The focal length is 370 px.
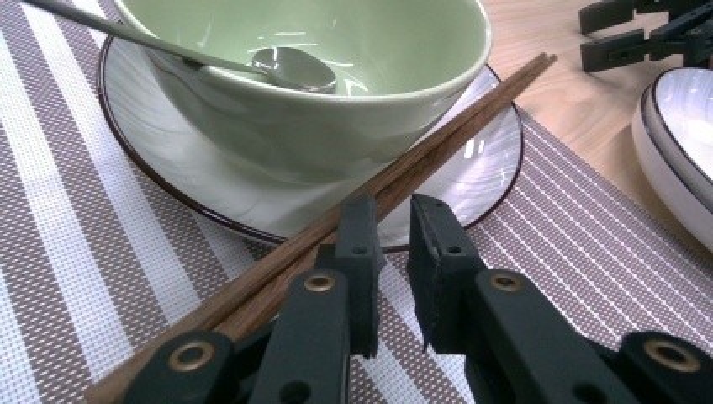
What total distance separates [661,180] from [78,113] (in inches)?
11.16

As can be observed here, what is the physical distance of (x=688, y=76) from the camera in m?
0.239

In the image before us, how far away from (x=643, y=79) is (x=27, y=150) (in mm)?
422

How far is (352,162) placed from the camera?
4.59 inches

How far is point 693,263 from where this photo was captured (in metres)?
0.188

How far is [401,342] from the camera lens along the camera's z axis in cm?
13.0

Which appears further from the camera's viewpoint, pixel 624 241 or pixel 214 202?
pixel 624 241

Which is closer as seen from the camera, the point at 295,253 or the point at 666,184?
the point at 295,253

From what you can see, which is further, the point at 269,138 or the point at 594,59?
the point at 594,59

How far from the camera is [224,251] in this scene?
5.32 inches

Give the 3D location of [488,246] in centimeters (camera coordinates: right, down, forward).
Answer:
(6.0, 2.1, 16.4)

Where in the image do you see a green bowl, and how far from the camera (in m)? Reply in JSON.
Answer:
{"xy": [337, 127], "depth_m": 0.097}

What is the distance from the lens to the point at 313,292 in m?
0.067

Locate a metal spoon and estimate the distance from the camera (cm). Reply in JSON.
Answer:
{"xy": [295, 68], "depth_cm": 16.9}

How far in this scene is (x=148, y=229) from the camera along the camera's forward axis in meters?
0.133

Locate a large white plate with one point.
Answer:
(681,143)

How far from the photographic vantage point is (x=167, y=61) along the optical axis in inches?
3.52

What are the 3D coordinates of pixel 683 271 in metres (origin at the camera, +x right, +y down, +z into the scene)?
(0.166, 0.036, 0.183)

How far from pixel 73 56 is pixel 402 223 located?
0.179 meters

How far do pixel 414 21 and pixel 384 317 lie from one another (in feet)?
0.419
